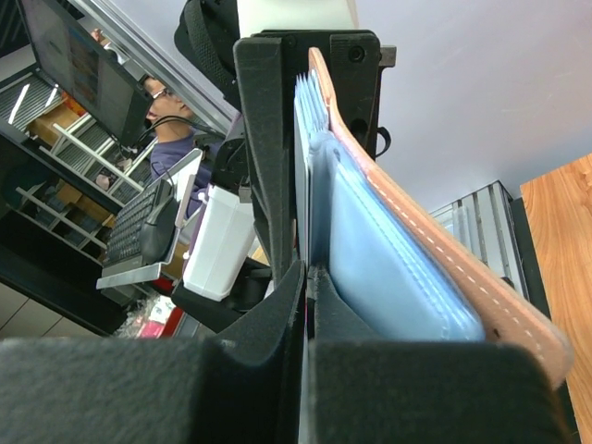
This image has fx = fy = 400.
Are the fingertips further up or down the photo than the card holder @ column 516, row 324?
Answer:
up
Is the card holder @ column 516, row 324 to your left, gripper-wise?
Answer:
no
